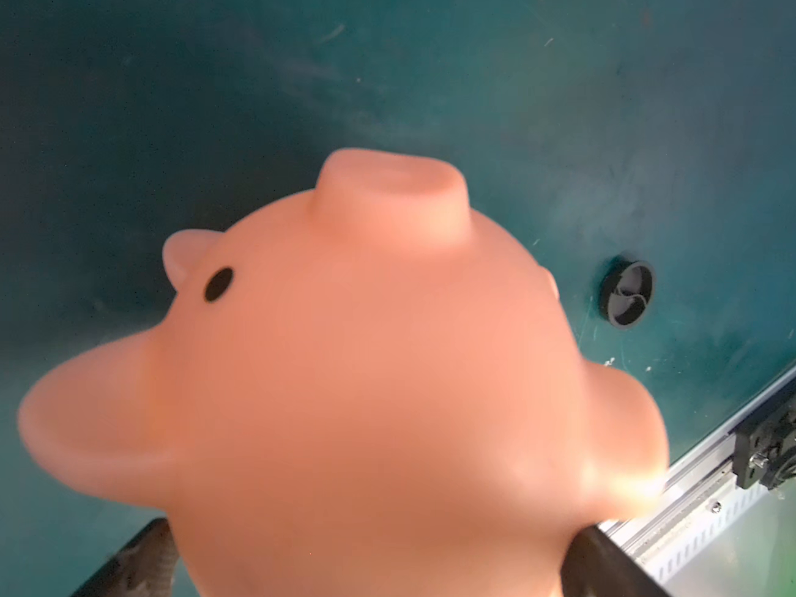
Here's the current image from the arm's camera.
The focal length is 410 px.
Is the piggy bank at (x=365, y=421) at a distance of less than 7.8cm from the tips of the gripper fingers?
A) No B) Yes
B)
